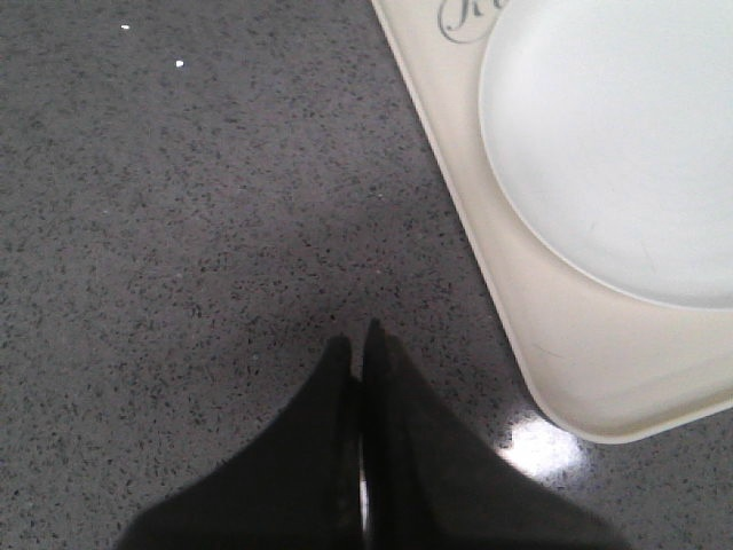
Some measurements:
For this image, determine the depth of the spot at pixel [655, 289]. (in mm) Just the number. 243
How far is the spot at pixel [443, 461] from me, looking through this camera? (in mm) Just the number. 73
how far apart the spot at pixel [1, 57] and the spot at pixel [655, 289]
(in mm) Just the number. 357
